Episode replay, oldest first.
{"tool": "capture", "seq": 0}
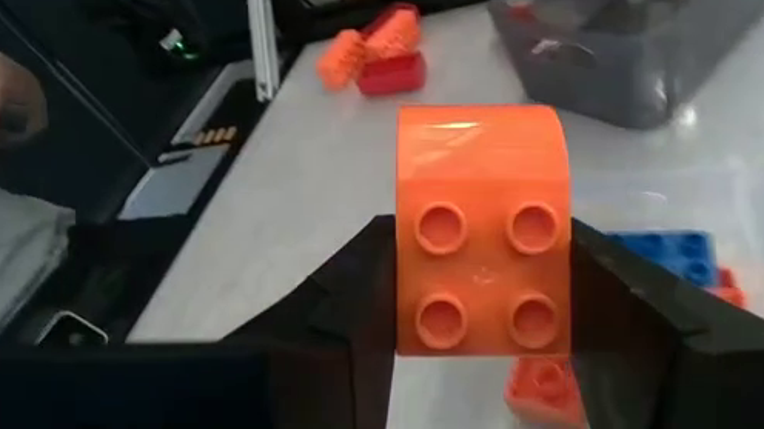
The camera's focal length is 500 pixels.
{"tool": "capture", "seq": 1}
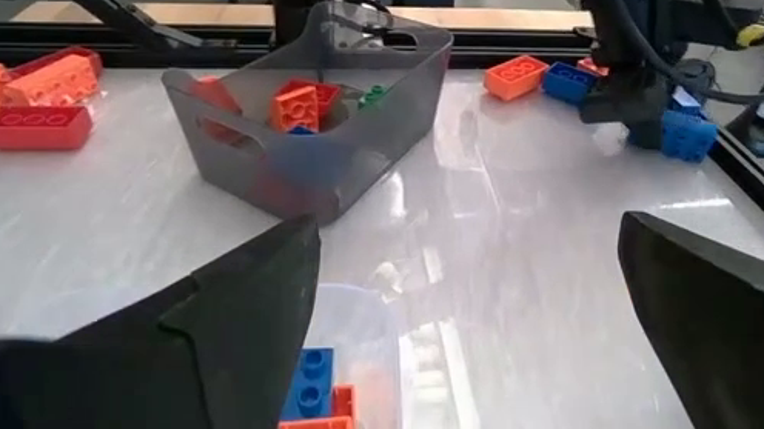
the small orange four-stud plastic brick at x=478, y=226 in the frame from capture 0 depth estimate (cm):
9.1
